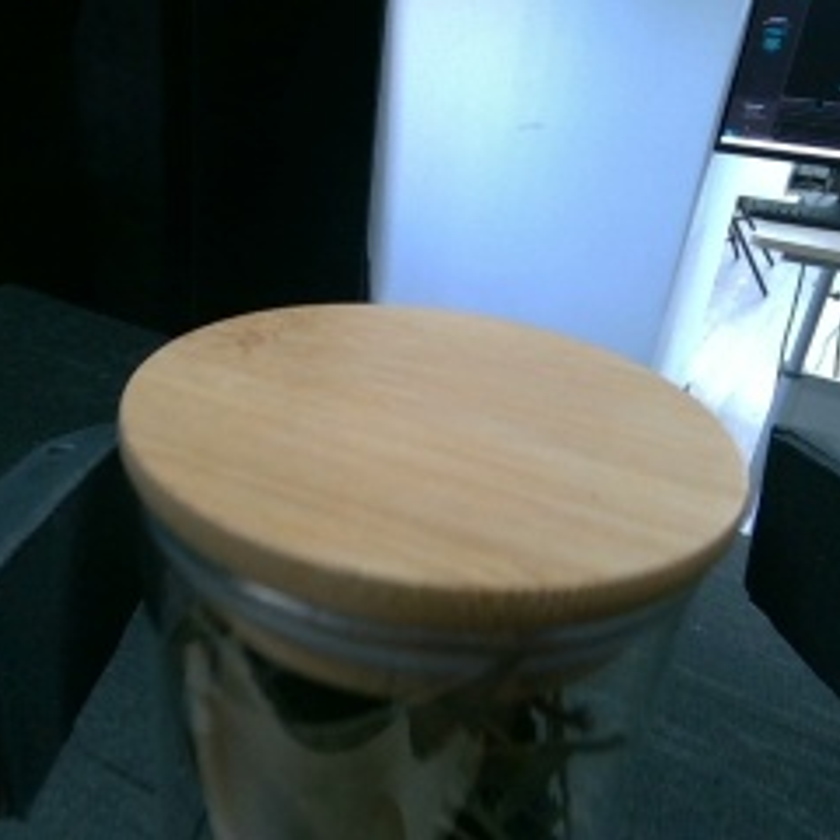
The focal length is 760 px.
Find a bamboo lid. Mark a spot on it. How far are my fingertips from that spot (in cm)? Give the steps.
Where the fingertips would meet: pixel (439, 462), depth ≈ 11.2 cm
Bamboo lid: pixel (428, 467), depth ≈ 6.4 cm
Ahead = object depth − fingertip depth = 6.4 − 11.2 = -4.8 cm
Right of the fingertips ≈ -0.5 cm
Down from the fingertips ≈ -0.2 cm
Straight-line distance = √(ahead² + right² + down²) = √((-4.8)² + (-0.5)² + (-0.2)²) = 4.8 cm
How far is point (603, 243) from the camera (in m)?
1.63
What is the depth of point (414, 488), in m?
0.06
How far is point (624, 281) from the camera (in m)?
1.63
